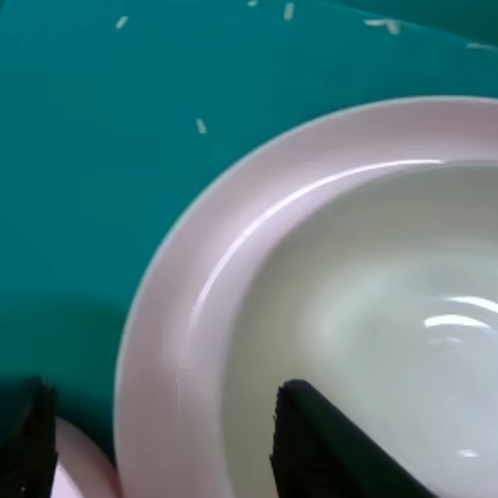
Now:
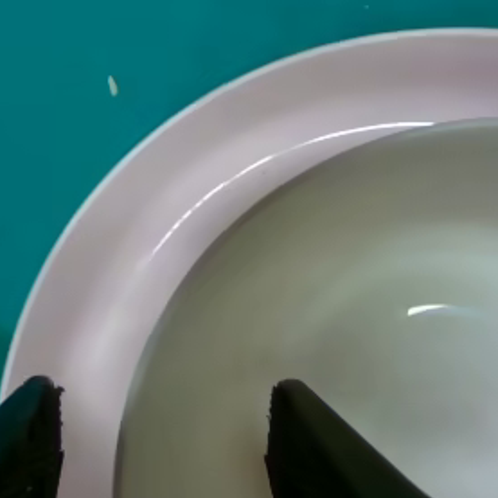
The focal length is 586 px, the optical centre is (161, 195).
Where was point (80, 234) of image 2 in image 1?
[179, 236]
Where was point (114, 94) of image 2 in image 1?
[202, 133]
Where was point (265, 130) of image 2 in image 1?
[315, 165]
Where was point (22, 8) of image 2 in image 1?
[131, 67]
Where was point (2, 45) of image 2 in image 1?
[115, 95]
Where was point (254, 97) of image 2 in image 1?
[308, 142]
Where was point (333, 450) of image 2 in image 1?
on the gripper
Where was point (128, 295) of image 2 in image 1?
[213, 281]
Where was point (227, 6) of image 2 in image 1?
[288, 71]
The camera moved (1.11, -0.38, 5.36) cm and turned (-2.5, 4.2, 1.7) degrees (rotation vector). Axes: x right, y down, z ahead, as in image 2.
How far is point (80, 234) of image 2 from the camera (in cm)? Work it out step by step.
In image 1: (179, 236)
Lens distortion: small
With the camera's turn undone = (179, 236) rotated by (2.5, -4.2, -1.7) degrees = (137, 210)
Parallax in x = 137 - 80 = 57 px
Pixels from centre = 137 - 161 = -24 px
Depth = (focal length * move right - pixels from centre * move ahead) / parallax = (586 * 1.11 - (-24) * 5.36) / 57 = (650.46 - (-128.64)) / 57 = 779.1 / 57 = 13.7 cm
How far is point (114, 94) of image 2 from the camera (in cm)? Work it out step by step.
In image 1: (202, 133)
Lens distortion: small
With the camera's turn undone = (202, 133) rotated by (2.5, -4.2, -1.7) degrees = (157, 107)
Parallax in x = 157 - 114 = 43 px
Pixels from centre = 157 - 161 = -4 px
Depth = (focal length * move right - pixels from centre * move ahead) / parallax = (586 * 1.11 - (-4) * 5.36) / 43 = (650.46 - (-21.44)) / 43 = 671.9 / 43 = 15.6 cm
